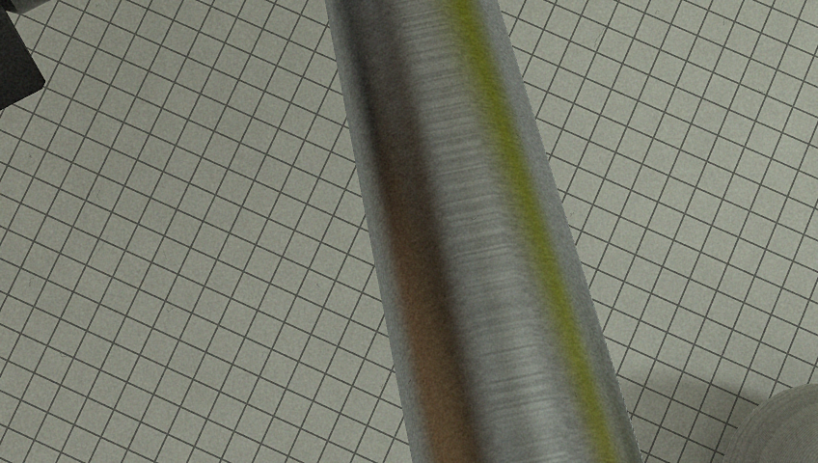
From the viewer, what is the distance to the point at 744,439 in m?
0.347

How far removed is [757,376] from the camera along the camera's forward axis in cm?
39.1

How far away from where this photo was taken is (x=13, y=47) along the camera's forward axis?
272mm

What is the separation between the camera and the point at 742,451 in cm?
34.5

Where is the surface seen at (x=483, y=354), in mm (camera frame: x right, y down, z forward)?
(13, 21, 180)

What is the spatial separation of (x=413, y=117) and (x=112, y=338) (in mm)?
223

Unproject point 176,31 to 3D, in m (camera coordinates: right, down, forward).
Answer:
(-0.090, -0.077, 0.405)

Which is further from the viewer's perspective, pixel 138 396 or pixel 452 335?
pixel 138 396

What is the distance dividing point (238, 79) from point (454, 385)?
250mm

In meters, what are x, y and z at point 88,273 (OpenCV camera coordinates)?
(-0.120, 0.016, 0.395)

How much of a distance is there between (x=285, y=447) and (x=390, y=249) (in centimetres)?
20.4

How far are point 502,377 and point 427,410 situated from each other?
15 mm

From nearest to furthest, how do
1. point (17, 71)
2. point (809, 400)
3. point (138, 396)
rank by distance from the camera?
point (17, 71) → point (809, 400) → point (138, 396)

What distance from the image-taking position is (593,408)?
6.93 inches

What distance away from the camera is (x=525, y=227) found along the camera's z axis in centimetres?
19.5

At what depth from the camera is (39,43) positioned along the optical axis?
405 mm

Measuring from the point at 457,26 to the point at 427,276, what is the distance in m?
0.060

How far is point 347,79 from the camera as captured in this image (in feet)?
0.755

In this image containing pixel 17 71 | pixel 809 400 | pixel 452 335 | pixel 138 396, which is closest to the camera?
pixel 452 335

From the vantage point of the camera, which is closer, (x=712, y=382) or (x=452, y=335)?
(x=452, y=335)

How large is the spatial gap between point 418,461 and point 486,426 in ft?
0.061

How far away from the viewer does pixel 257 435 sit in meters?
0.388

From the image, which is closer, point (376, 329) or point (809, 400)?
point (809, 400)
